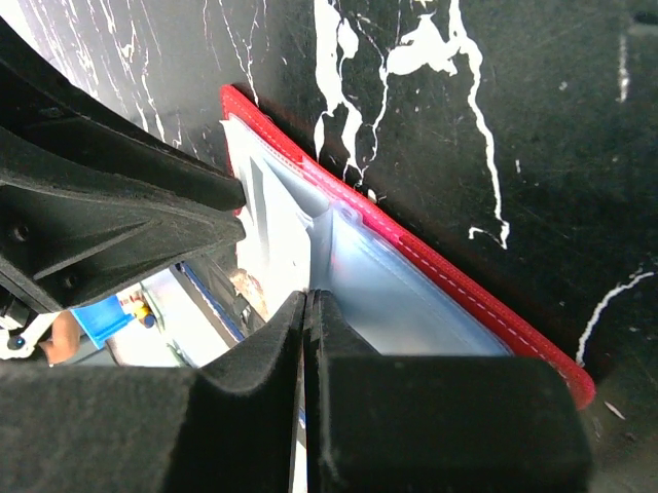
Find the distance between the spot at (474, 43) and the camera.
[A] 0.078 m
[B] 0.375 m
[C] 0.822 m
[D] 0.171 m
A
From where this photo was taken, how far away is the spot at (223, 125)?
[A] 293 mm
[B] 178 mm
B
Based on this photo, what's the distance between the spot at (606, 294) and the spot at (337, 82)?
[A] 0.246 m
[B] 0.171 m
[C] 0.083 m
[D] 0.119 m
C
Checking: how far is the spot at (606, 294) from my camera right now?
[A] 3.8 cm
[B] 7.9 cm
B
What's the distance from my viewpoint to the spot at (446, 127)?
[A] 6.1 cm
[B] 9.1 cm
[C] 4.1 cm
B
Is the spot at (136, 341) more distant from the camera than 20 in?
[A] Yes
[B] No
A
